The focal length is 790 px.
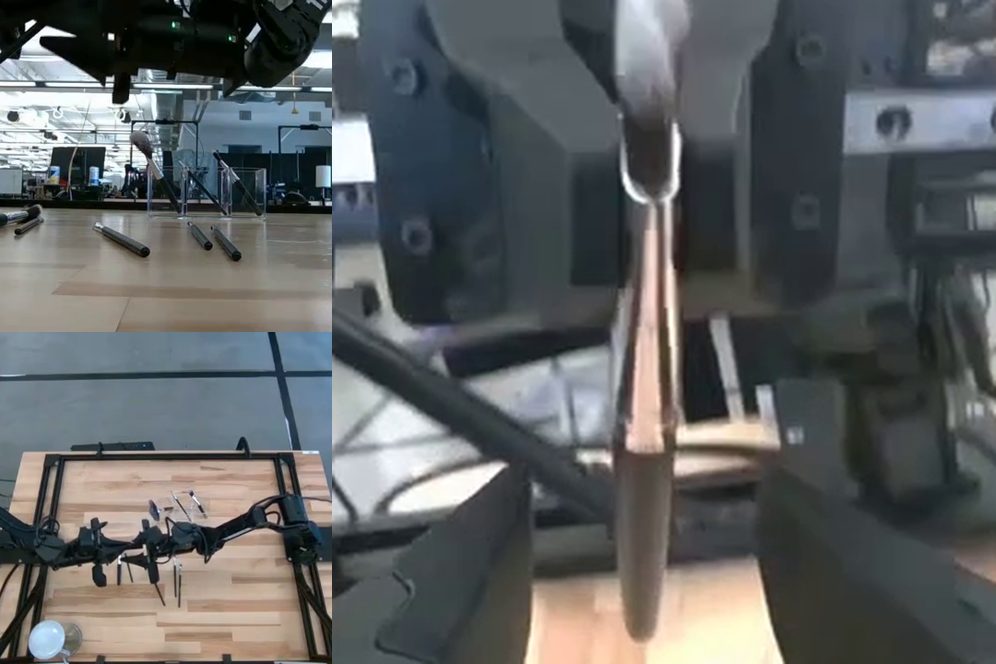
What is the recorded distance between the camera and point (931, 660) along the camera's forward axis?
0.066m

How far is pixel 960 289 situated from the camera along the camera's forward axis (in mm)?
384

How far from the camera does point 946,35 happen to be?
151mm

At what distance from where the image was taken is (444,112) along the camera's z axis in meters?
0.126

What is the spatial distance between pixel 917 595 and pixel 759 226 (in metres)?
0.075

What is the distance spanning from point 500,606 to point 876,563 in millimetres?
37

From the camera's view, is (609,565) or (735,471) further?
(735,471)

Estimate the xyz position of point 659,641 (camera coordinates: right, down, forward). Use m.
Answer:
(-0.002, 0.148, 0.376)

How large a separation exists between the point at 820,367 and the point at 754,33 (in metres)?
0.323

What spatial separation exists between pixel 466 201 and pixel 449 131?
0.012 metres

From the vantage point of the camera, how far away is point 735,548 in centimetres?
42.7

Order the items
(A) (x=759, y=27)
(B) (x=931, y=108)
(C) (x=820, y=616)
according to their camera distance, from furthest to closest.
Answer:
1. (B) (x=931, y=108)
2. (A) (x=759, y=27)
3. (C) (x=820, y=616)

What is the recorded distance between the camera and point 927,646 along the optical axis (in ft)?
0.218

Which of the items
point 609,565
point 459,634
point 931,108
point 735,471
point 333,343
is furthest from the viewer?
point 735,471

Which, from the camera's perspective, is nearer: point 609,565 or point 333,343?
point 333,343

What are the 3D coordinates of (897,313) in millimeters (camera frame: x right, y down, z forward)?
(107, -8, 383)

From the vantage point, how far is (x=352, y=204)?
145 millimetres

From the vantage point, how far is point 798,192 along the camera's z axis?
5.26 inches

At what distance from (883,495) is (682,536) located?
0.106 metres

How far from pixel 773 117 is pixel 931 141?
4.0 centimetres

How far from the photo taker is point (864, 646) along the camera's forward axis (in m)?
0.077

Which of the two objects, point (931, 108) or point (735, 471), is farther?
point (735, 471)

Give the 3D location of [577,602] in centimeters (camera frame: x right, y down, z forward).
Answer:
(-4.7, 14.5, 41.6)
